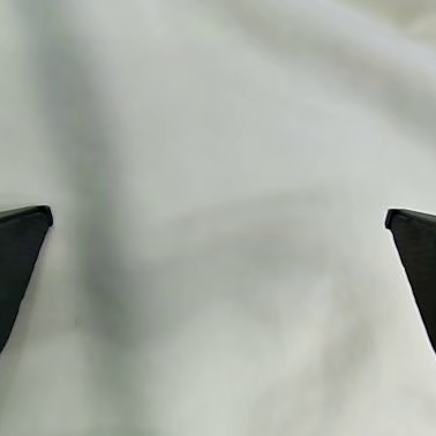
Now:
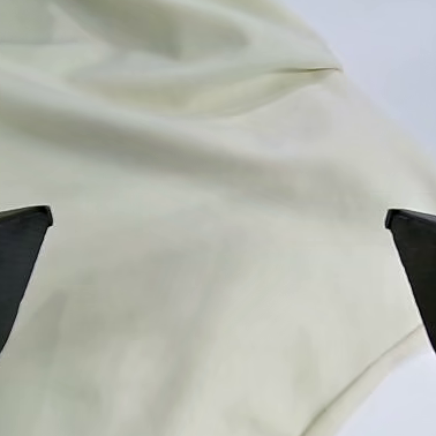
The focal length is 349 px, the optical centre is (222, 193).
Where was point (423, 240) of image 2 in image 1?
on the gripper
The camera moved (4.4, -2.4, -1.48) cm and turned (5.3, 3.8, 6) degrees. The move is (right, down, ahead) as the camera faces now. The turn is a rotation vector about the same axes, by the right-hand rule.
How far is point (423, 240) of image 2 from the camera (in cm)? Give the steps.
Same point in image 1: it moves with the camera, so can't triangulate
Depth ≈ 8.4 cm
